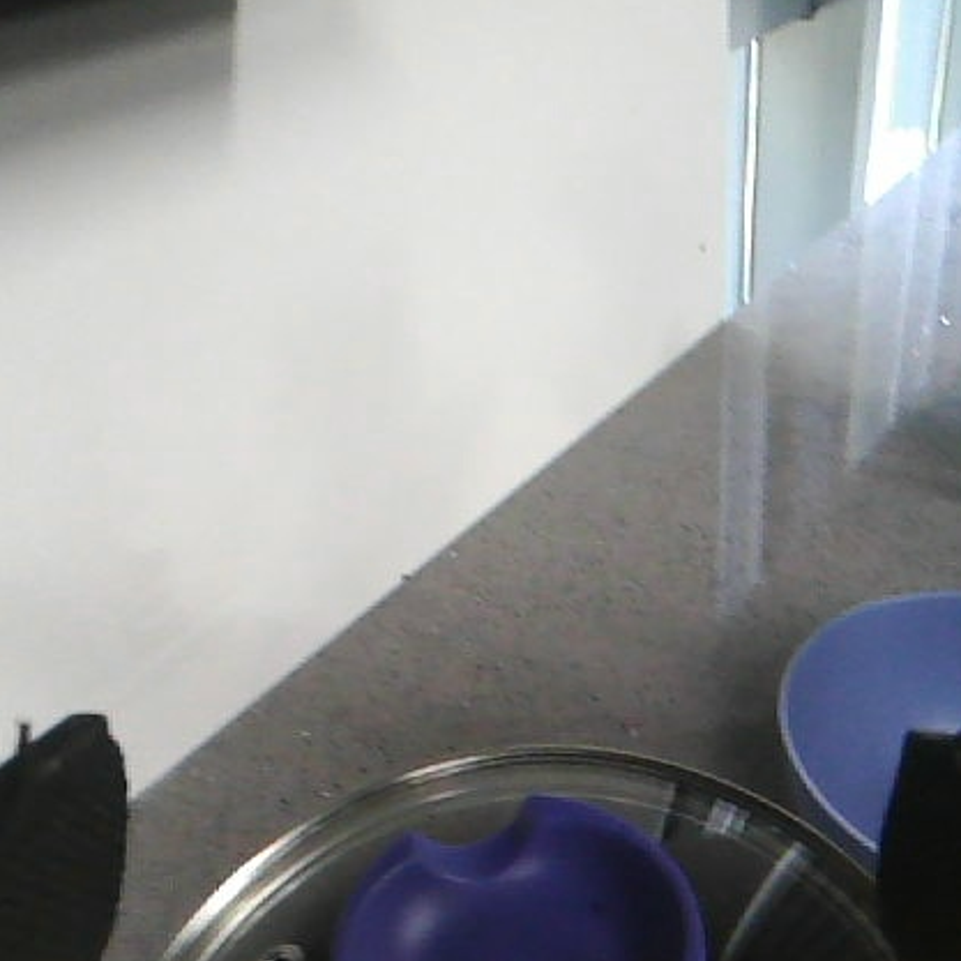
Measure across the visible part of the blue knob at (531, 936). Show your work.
Physical span ~ 6.2 cm
Endpoints: (335, 936), (706, 936)
Apparent span = 706 - 335 = 371 px
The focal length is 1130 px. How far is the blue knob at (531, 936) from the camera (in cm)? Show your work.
Depth = focal length * physical span / apparent span = 1130 * 6.2 / 371 = 18.9 cm
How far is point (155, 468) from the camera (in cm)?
42.9
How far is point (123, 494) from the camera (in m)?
0.420
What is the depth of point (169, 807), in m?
0.460
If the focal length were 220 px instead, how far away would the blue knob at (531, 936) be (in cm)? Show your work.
Depth = focal length * physical span / apparent span = 220 * 6.2 / 371 = 3.7 cm
